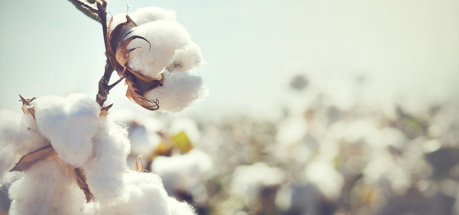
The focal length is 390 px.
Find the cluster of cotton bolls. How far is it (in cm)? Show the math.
Pixel: (163, 57)
Edges: (137, 9), (188, 105)
Apparent span = sqrt((188 - 137)**2 + (105 - 9)**2) = 109 px
True span ~ 7.3 cm
Distance from the camera = focal length * true span / apparent span = 390 * 7.3 / 109 = 26.1 cm
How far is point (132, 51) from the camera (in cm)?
23.9
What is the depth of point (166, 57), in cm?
24.1
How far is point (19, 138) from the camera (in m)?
0.230
